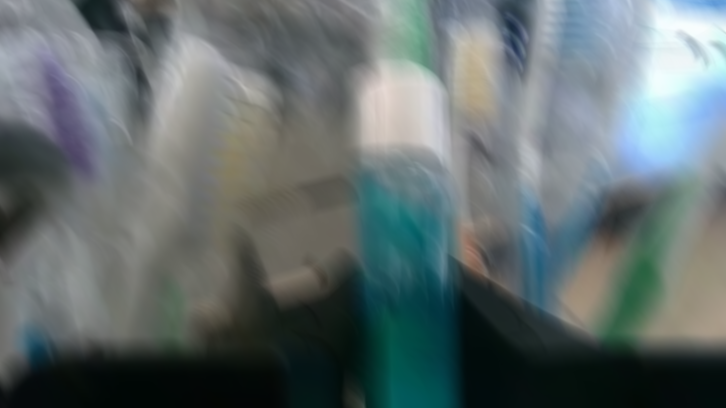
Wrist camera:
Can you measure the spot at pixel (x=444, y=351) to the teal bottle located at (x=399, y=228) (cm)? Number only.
2.9

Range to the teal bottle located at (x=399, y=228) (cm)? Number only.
8.3

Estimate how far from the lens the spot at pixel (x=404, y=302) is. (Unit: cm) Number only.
7.9

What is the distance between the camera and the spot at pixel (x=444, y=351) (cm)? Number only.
8.0

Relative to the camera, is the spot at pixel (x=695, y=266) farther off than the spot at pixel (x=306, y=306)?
Yep.

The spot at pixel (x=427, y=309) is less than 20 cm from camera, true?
Yep.

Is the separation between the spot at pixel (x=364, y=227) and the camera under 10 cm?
Yep.

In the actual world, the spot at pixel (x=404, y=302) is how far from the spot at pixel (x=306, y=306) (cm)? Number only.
2.1

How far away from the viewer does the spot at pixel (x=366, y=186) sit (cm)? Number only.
8.6

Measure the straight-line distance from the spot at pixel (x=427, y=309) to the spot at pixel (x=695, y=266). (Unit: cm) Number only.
21.3

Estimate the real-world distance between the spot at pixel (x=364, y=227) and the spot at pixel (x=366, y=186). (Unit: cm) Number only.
1.0

